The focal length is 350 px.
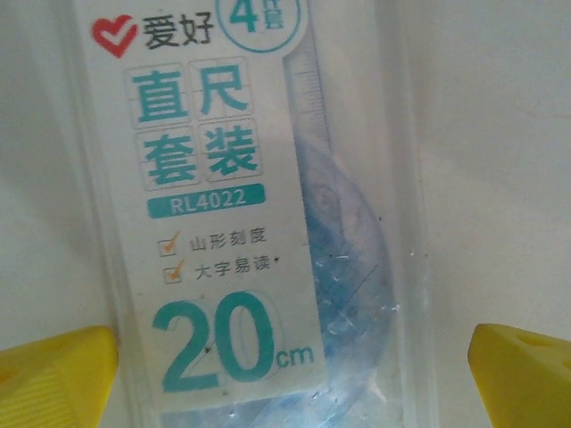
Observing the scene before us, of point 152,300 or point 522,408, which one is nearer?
point 522,408

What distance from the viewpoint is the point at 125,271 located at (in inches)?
3.97

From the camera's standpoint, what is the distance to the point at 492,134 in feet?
0.339

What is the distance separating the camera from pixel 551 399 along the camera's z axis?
6.6cm

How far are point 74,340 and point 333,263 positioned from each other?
0.069 meters

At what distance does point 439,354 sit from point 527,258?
4.1cm

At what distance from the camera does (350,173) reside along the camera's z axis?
0.333 ft

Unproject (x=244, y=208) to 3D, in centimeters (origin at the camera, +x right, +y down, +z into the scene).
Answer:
(-1.2, -0.2, 10.0)

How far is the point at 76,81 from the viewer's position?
0.095m

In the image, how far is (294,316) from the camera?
0.104 metres

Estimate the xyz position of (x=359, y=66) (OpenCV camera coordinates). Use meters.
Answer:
(0.021, -0.042, 0.099)

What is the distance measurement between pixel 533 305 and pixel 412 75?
0.268ft

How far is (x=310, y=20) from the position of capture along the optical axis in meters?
0.097

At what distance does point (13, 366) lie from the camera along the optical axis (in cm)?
7.1

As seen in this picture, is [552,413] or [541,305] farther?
[541,305]

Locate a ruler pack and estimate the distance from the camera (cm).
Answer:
(223, 223), 10.0 cm

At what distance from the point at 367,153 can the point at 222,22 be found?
0.054m
